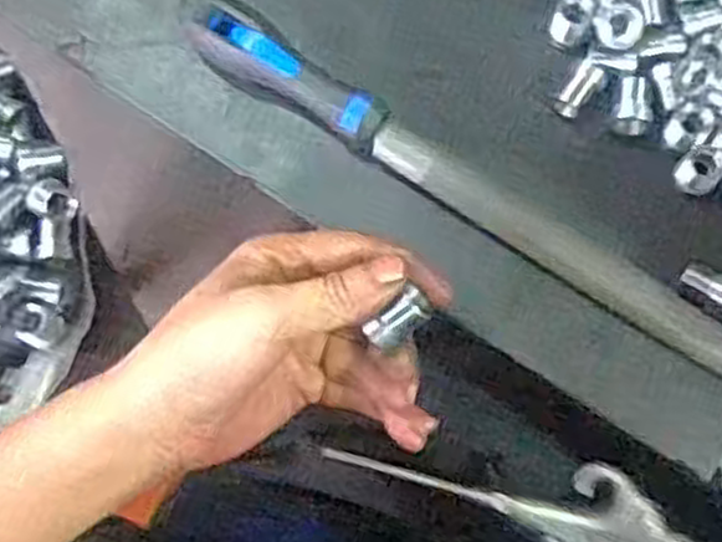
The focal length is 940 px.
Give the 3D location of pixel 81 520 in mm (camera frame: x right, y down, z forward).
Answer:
(-105, 94, 353)

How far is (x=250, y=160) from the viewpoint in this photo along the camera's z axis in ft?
1.56

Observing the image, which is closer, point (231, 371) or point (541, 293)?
point (231, 371)

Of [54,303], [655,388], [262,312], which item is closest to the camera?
[262,312]

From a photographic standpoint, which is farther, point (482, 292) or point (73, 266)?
point (73, 266)

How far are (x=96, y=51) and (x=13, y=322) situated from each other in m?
0.14

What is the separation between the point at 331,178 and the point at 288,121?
0.04 meters

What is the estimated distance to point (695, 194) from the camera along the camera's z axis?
1.469ft

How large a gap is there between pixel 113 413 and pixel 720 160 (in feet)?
0.97

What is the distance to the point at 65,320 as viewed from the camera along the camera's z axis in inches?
19.60

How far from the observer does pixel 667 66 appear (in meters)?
0.45

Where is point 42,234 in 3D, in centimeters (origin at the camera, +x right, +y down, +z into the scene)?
(-16.6, -1.9, 50.1)

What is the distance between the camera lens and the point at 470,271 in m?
0.45

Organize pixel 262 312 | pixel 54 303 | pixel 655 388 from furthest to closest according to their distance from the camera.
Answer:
pixel 54 303
pixel 655 388
pixel 262 312

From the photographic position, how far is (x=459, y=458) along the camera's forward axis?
55.1 cm

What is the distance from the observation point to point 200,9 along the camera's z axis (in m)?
0.46

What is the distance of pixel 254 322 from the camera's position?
327mm

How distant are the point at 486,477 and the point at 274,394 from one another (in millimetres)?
214

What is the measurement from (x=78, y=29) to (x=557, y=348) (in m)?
0.29

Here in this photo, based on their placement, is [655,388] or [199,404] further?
[655,388]

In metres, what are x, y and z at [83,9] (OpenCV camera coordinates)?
(-0.144, -0.136, 0.506)

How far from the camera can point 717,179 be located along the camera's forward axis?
0.44 metres

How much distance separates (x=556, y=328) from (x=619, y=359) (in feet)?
0.11
